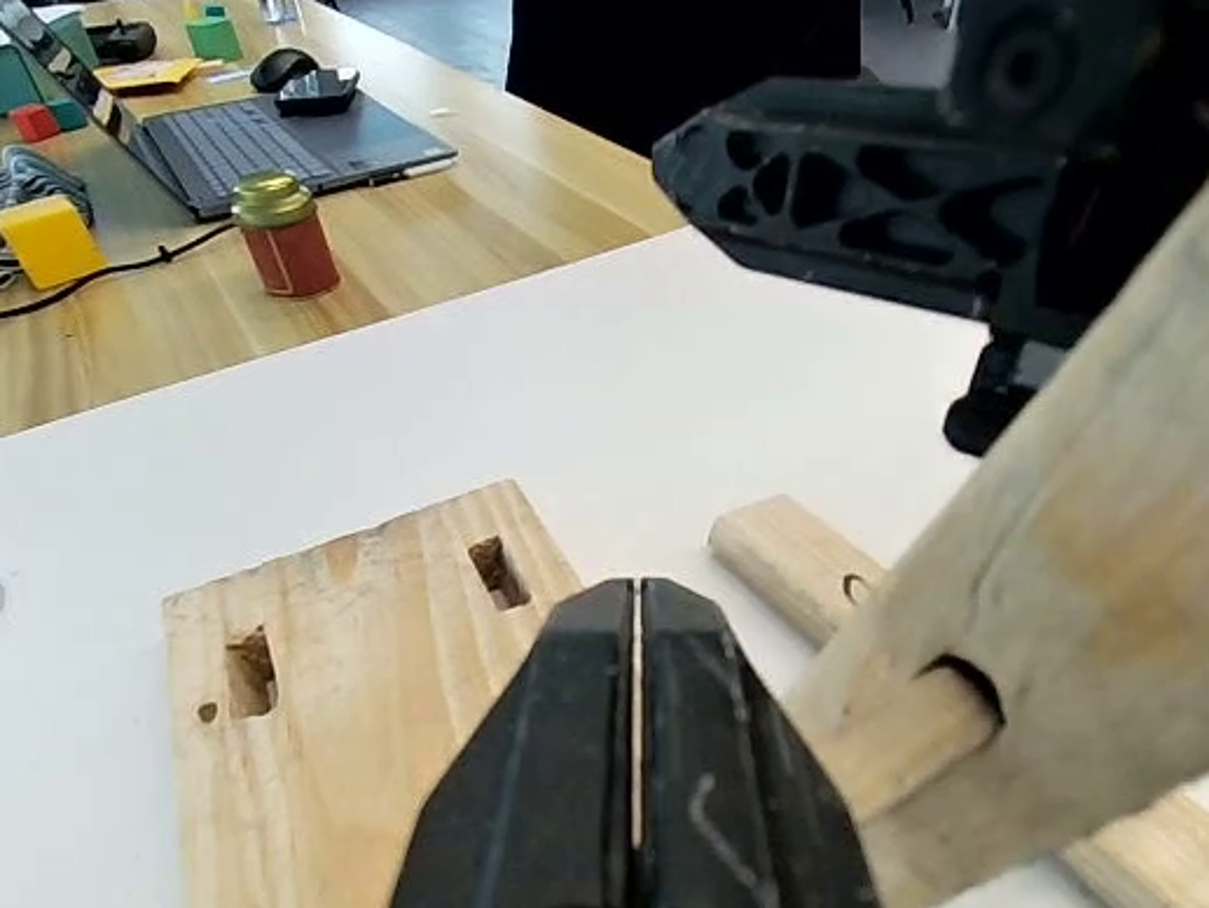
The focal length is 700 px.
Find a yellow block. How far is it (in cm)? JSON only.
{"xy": [45, 230], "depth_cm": 51.3}
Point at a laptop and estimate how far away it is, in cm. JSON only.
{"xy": [195, 153], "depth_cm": 67.4}
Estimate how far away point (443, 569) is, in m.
0.255
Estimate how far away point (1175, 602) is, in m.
0.074
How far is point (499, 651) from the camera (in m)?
0.231
